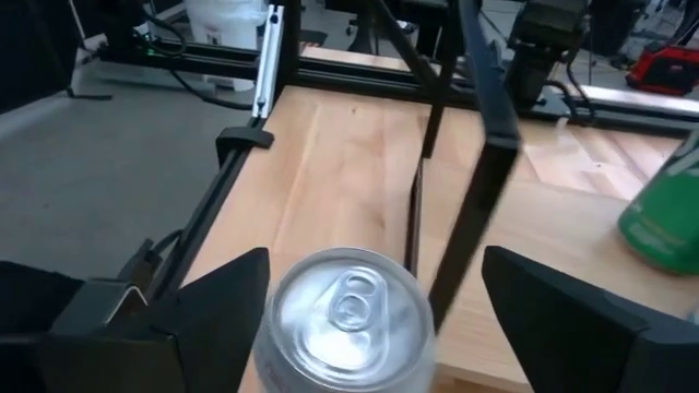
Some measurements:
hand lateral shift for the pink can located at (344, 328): 0.011 m left
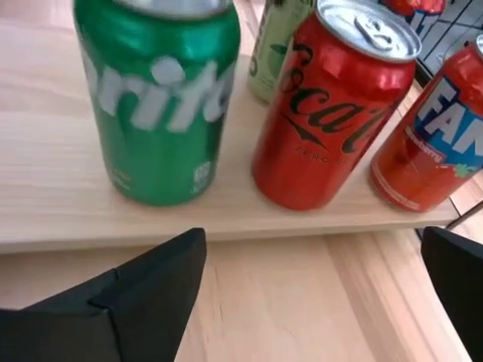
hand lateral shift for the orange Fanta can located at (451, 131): 0.089 m right
